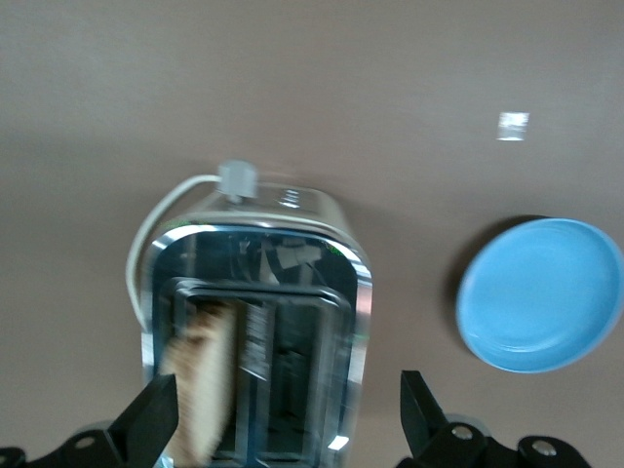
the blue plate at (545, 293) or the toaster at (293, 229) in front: The toaster.
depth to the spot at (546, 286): 45.1 centimeters.
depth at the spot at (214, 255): 24.0 centimeters.
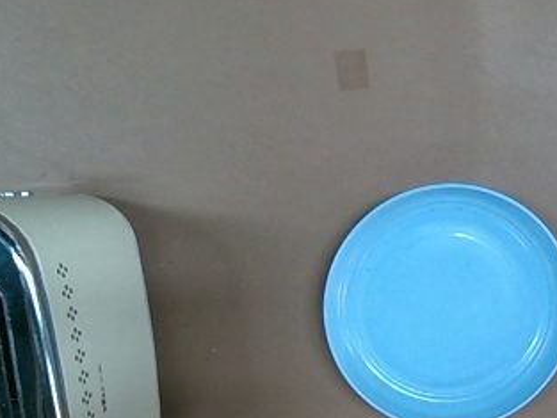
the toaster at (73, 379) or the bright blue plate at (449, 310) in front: The toaster.
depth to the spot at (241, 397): 56.9 centimeters.
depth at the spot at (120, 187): 57.4 centimeters.
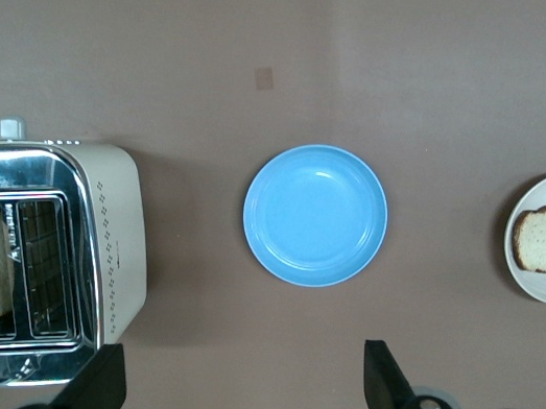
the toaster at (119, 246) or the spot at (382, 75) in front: The toaster at (119, 246).
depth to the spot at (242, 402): 61.6 centimeters.
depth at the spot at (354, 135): 56.1 centimeters.
